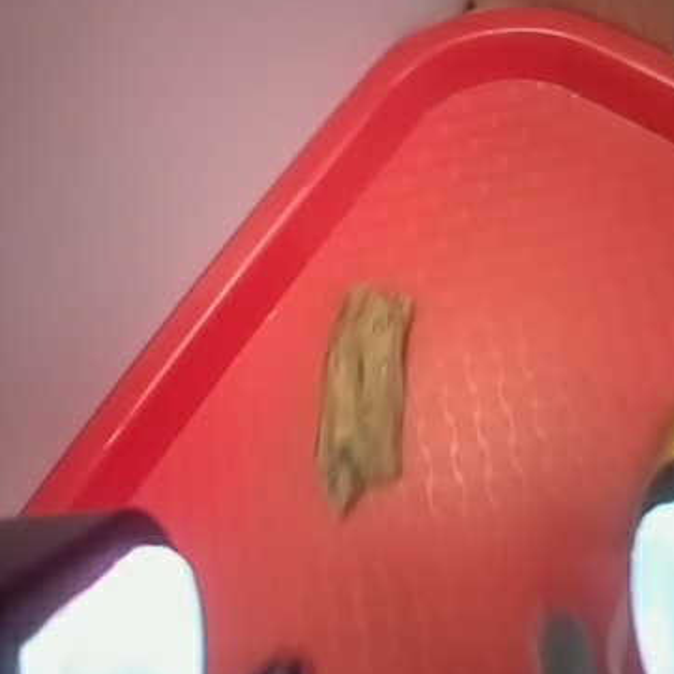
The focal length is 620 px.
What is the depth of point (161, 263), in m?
0.174
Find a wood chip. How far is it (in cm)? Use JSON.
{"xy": [362, 373], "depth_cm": 17.5}
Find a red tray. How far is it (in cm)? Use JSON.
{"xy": [616, 238], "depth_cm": 18.9}
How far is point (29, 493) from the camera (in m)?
0.177
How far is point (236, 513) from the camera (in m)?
0.180
